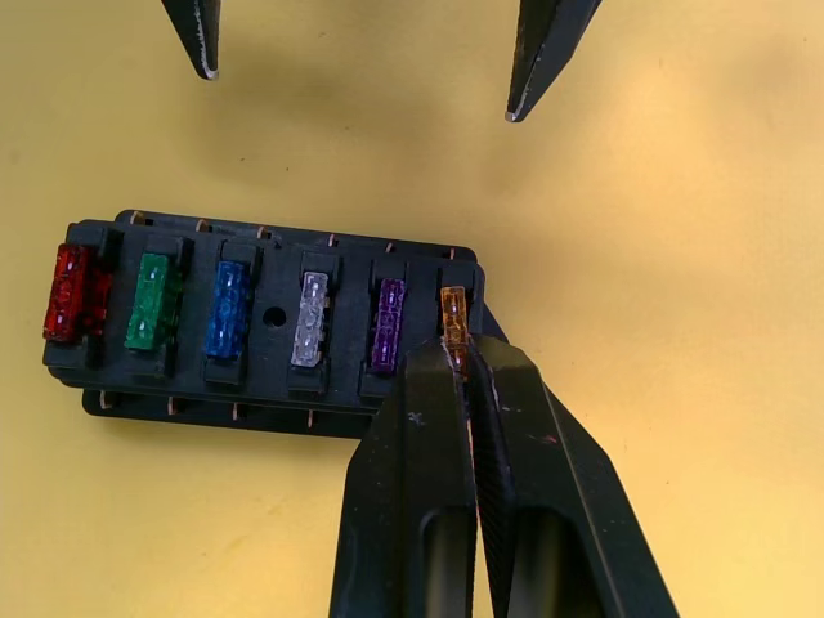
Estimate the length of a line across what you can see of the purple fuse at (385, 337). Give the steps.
Physical span ≈ 1.9 cm
Opposite edges: (381, 373), (394, 280)
Span in the image = √((394 − 381)² + (373 − 280)²) = 94 px
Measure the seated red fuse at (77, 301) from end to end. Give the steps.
Physical span ≈ 1.8 cm
Opposite edges: (70, 343), (88, 248)
Span in the image = √((88 − 70)² + (343 − 248)²) = 97 px
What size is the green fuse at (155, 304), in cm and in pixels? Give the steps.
Physical span ≈ 1.8 cm
Opposite edges: (147, 349), (165, 257)
Span in the image = √((165 − 147)² + (349 − 257)²) = 94 px
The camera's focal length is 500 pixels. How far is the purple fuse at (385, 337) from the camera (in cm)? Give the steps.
Distance = focal length × physical span ÷ span in the image = 500 × 1.9 ÷ 94 = 10.1 cm
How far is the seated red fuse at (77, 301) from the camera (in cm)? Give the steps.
Distance = focal length × physical span ÷ span in the image = 500 × 1.8 ÷ 97 = 9.3 cm
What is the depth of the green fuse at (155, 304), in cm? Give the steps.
Distance = focal length × physical span ÷ span in the image = 500 × 1.8 ÷ 94 = 9.6 cm
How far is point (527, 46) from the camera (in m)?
0.104
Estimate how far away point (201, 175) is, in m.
0.131
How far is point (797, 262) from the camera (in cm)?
14.1
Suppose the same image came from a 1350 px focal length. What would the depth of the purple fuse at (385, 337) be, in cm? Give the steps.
Distance = focal length × physical span ÷ span in the image = 1350 × 1.9 ÷ 94 = 27.3 cm
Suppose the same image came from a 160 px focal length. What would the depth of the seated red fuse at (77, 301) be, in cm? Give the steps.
Distance = focal length × physical span ÷ span in the image = 160 × 1.8 ÷ 97 = 3.0 cm
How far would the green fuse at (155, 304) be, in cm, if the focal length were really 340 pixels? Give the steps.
Distance = focal length × physical span ÷ span in the image = 340 × 1.8 ÷ 94 = 6.5 cm
